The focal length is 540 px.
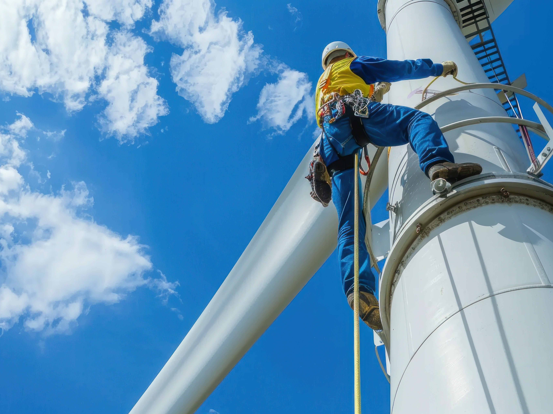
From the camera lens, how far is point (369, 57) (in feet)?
16.2

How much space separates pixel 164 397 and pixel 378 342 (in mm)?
5354

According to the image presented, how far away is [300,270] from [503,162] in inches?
170

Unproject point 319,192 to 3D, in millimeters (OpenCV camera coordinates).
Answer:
(397, -132, 4910)

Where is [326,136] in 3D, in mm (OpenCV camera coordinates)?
(439, -623, 4743)

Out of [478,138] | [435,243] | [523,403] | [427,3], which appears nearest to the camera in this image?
[523,403]

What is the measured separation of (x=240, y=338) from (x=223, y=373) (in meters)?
0.73

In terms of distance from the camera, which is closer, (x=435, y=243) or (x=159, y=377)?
(x=435, y=243)

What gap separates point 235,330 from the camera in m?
8.14

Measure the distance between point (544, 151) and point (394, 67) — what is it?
1707mm

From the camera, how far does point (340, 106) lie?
4533 millimetres

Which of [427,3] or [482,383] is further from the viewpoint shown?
[427,3]

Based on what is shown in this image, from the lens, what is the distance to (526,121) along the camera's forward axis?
394cm

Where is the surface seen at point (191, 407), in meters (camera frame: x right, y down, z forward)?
(-1.36, 3.23, 8.80)

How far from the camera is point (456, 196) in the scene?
11.0 ft

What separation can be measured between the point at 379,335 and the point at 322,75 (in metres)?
2.48

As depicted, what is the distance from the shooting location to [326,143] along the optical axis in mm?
4743

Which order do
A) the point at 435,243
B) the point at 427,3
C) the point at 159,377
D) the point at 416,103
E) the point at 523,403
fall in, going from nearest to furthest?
the point at 523,403
the point at 435,243
the point at 416,103
the point at 427,3
the point at 159,377

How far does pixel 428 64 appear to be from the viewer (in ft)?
15.6

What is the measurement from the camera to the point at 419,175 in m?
3.89

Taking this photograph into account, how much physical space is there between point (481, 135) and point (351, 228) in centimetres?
125

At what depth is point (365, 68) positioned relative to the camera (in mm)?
4902

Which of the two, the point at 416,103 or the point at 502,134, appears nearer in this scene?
the point at 502,134
